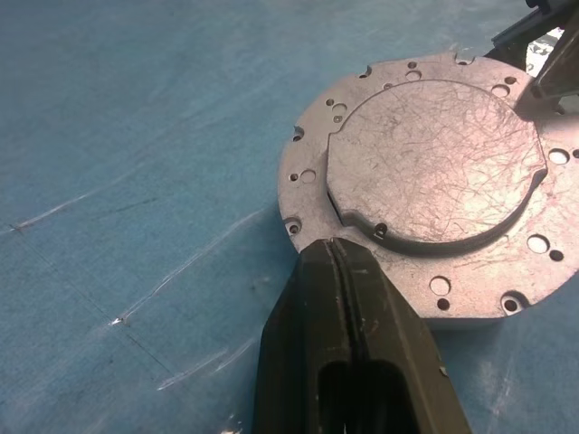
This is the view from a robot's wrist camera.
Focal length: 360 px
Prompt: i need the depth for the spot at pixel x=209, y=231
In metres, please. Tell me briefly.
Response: From the lens, the spot at pixel x=209, y=231 is about 0.144 metres away.

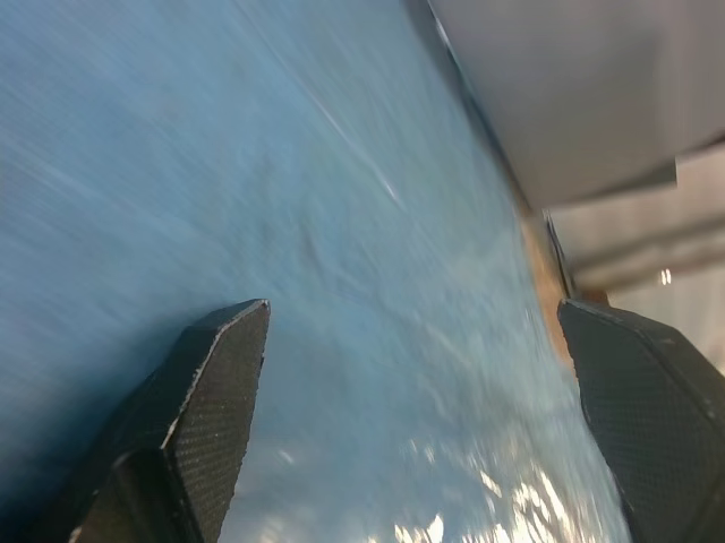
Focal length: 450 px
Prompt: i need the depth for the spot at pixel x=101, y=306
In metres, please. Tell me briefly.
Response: From the lens, the spot at pixel x=101, y=306 is about 0.082 metres away.

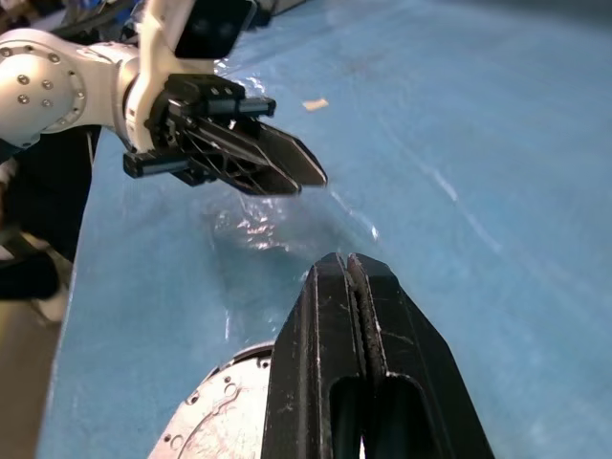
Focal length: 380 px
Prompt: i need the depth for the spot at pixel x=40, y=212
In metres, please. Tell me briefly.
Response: From the lens, the spot at pixel x=40, y=212 is about 0.869 metres away.

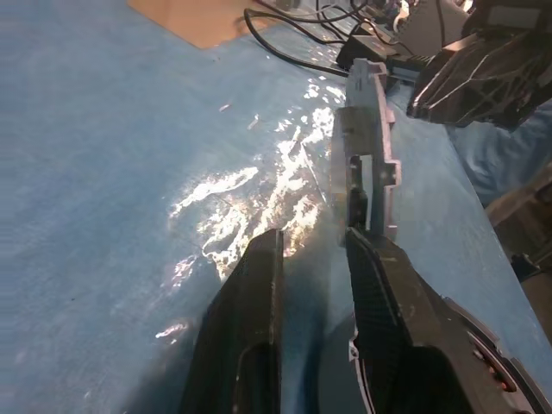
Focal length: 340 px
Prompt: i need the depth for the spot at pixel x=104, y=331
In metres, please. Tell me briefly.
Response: From the lens, the spot at pixel x=104, y=331 is about 0.109 metres away.

